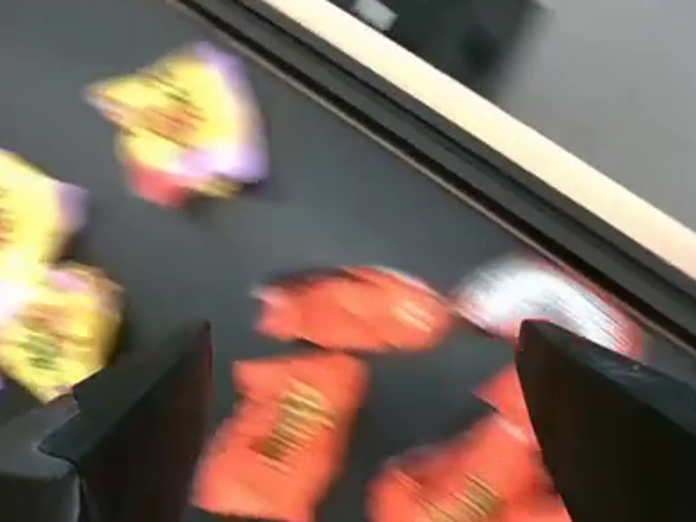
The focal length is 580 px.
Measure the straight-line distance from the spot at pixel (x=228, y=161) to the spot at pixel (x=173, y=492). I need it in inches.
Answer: 8.0 in.
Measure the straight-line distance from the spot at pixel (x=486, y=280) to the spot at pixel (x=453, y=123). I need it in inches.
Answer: 2.9 in.
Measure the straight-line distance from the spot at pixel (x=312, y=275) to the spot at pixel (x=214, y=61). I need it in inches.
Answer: 4.8 in.
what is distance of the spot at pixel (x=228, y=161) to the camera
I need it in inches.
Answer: 10.6 in.
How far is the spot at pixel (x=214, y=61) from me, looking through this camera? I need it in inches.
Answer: 11.5 in.
